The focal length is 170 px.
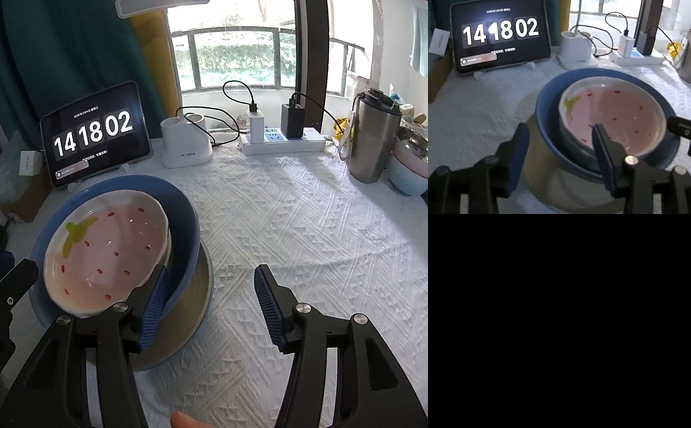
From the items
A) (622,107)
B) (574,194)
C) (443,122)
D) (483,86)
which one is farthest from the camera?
(483,86)

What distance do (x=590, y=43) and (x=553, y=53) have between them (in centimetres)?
11.1

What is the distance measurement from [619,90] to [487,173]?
0.193 meters

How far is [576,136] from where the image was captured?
0.147 metres

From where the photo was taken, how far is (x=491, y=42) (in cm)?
35.7

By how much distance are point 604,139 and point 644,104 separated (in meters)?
0.125

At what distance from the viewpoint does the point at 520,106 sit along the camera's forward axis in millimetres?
310

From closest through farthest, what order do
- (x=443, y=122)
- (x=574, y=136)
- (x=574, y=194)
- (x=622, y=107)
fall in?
(x=574, y=136)
(x=574, y=194)
(x=622, y=107)
(x=443, y=122)

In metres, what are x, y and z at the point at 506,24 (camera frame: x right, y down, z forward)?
(-0.130, -0.194, 0.361)

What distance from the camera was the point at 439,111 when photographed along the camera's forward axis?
275mm

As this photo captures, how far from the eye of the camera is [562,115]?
164 mm

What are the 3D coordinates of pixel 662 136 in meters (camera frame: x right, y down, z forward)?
(0.101, 0.032, 0.146)

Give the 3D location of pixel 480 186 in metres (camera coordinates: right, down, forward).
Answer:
(-0.034, 0.036, 0.064)

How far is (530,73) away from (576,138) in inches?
11.00

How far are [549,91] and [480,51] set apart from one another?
25.7 centimetres

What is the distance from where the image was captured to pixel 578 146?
0.147 meters

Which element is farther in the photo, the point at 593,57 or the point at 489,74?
the point at 593,57

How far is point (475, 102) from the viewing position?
30.5 cm

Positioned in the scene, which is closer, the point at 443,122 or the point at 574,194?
the point at 574,194

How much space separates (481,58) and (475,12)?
116 millimetres

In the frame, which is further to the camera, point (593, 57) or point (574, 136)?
point (593, 57)

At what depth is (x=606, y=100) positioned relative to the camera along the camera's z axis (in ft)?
0.719

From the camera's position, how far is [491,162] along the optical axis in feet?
0.256
